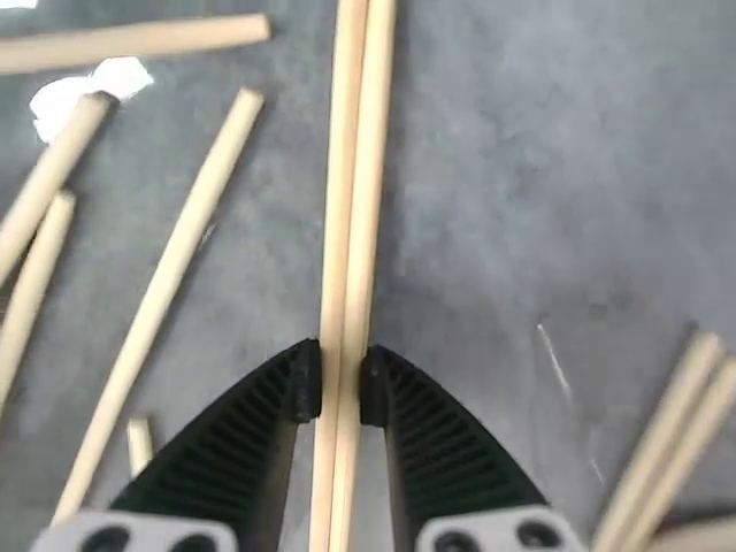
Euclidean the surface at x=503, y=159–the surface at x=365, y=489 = 10.0cm
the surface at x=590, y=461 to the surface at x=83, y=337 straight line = 13.8cm
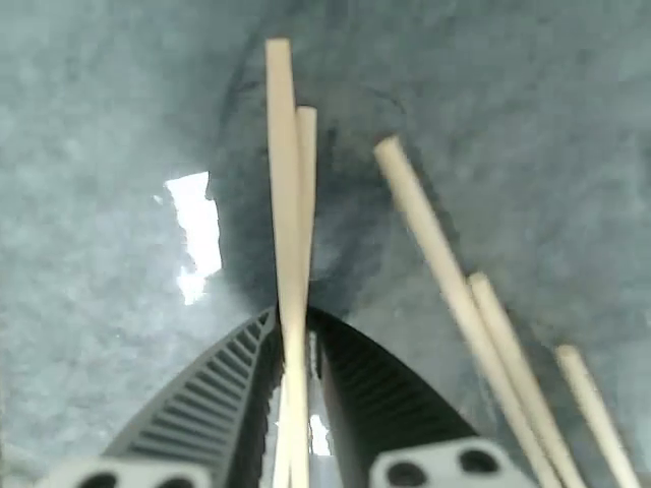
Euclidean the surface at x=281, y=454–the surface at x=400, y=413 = 6.4cm
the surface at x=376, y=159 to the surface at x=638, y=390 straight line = 11.3cm
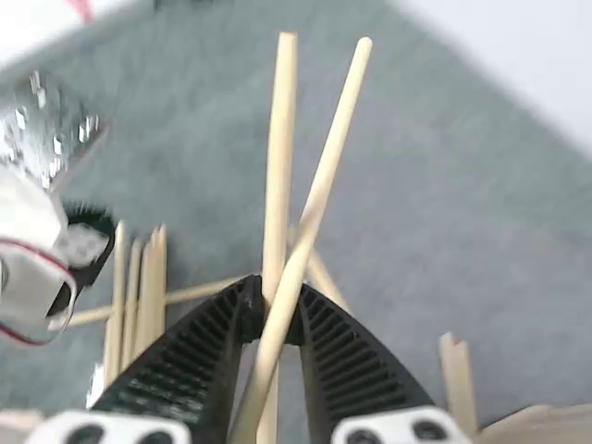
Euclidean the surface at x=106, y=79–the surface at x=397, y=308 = 34.5cm
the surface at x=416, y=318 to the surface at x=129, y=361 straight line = 21.5cm
